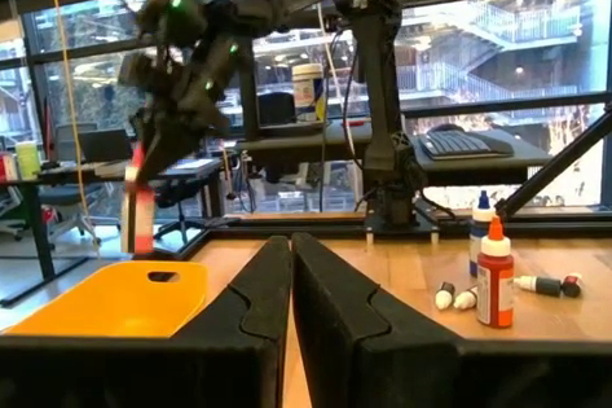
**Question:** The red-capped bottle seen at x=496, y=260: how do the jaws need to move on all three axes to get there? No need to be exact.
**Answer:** Right 0.24 m; down 0.17 m; forward 0.28 m

